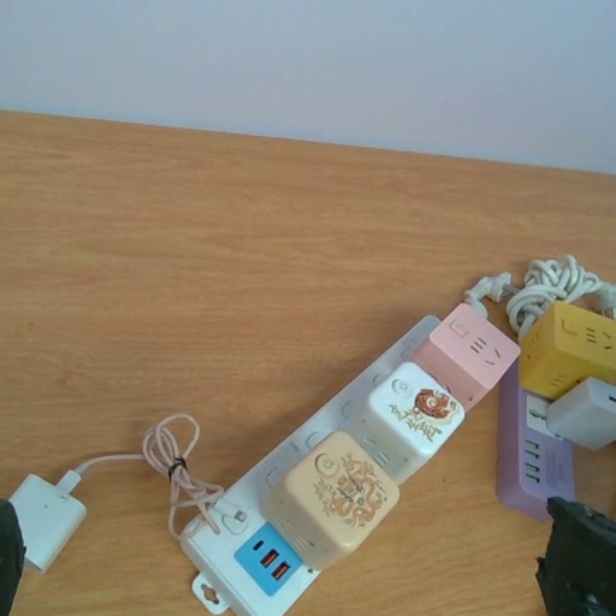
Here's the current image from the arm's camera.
If you slide a card upward over the picture from the bottom, which of the white power strip or the white plug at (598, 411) disappears later?
the white plug
If objects in the photo were listed from top to bottom, which of the white power strip or the white plug would come earlier?
the white plug
Mirror the photo across its vertical centre line. From the white plug, which way is the white power strip now, left or right?
right
Horizontally speaking, is the white power strip between the beige cube adapter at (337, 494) and the left edge of the image?
yes
To slip past the white plug without contact, should the gripper travel along the right or left part of the frame?
left
